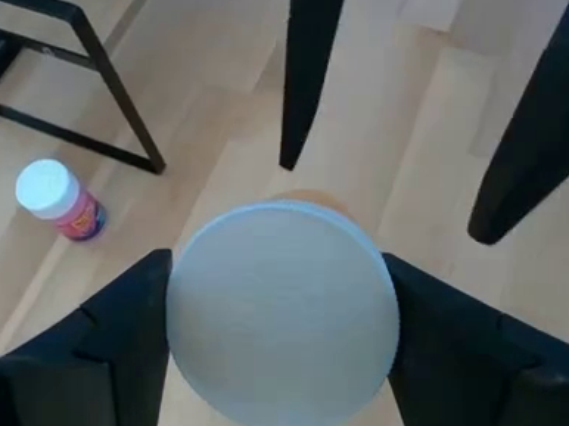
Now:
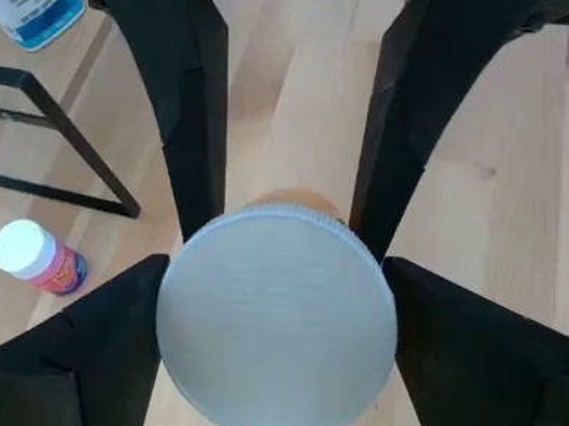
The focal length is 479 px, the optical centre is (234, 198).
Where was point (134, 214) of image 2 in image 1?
[159, 170]
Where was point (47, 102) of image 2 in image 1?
[93, 41]
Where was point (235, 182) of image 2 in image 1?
[264, 152]
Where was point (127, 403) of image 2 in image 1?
on the gripper
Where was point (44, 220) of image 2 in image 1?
[70, 163]
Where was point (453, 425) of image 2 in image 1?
on the gripper
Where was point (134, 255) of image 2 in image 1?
[154, 212]
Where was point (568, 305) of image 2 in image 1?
out of view
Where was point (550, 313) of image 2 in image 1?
[567, 325]
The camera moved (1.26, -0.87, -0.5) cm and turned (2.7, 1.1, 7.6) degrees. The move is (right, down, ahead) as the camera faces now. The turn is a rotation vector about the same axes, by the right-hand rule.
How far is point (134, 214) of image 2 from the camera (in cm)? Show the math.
Match in image 1: (159, 170)
Lens distortion: small
Without the rotation = (159, 170) rotated by (-2.7, -1.1, -7.6) degrees = (148, 203)
Disparity in x = 148 - 134 = 14 px
Pixels from centre = 148 - 234 = -86 px
Depth = (focal length * move right - pixels from centre * move ahead) / disparity = (479 * 1.26 - (-86) * (-0.5)) / 14 = (603.54 - 43) / 14 = 560.54 / 14 = 40.0 cm
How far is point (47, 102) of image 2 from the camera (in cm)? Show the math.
Match in image 1: (93, 41)
Lens distortion: small
Without the rotation = (93, 41) rotated by (-2.7, -1.1, -7.6) degrees = (67, 85)
Disparity in x = 67 - 47 = 20 px
Pixels from centre = 67 - 234 = -167 px
Depth = (focal length * move right - pixels from centre * move ahead) / disparity = (479 * 1.26 - (-167) * (-0.5)) / 20 = (603.54 - 83.5) / 20 = 520.04 / 20 = 26.0 cm
